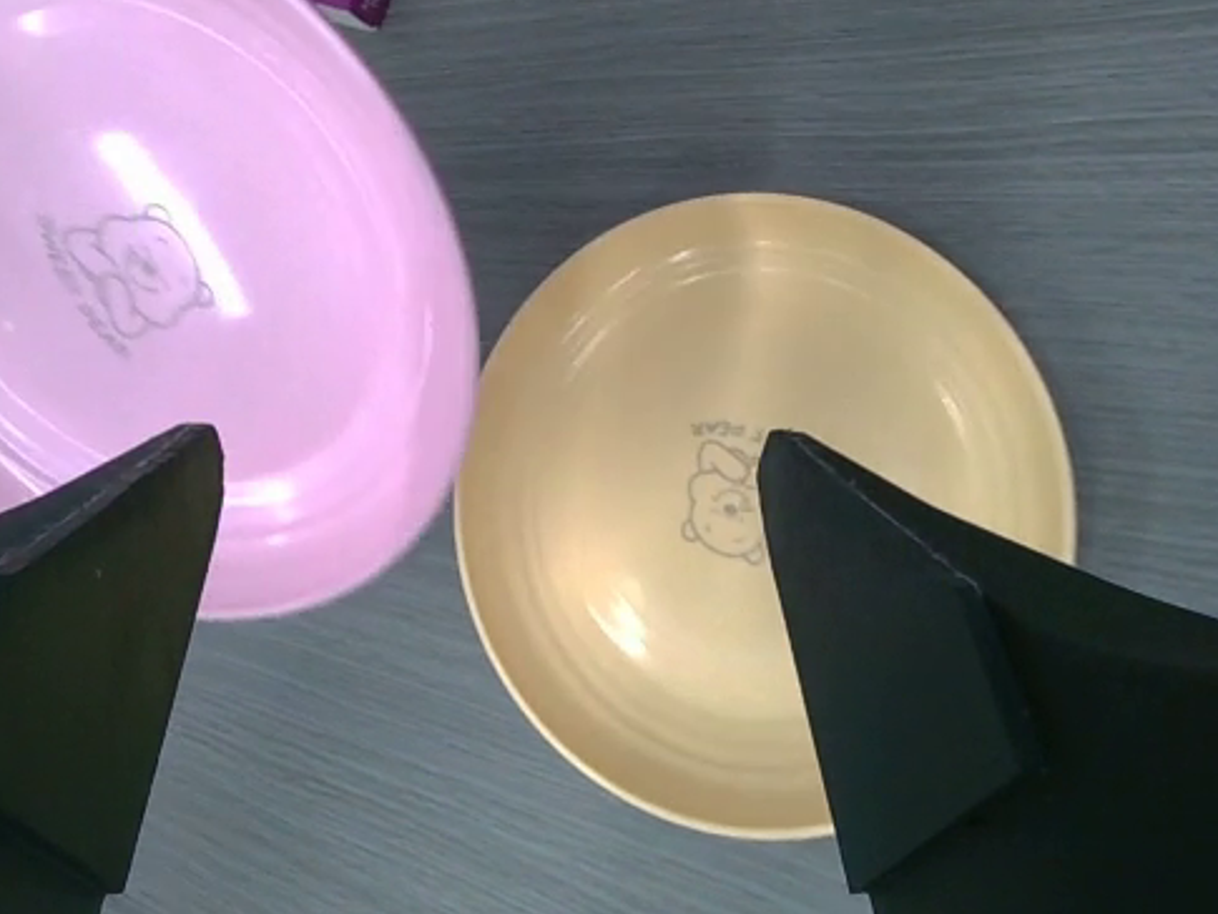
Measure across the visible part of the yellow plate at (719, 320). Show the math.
Actual size ≈ 19.1 cm
Edge pixels: (537, 724), (946, 264)
Apparent size = sqrt((946 - 537)^2 + (724 - 264)^2) = 616 px
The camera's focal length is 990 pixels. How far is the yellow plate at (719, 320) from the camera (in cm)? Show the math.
Depth = focal length * actual size / apparent size = 990 * 19.1 / 616 = 30.7 cm
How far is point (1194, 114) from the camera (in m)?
0.28
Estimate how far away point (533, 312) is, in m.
0.35
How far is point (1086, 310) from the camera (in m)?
0.28
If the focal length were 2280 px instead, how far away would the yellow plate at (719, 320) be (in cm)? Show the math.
Depth = focal length * actual size / apparent size = 2280 * 19.1 / 616 = 70.7 cm
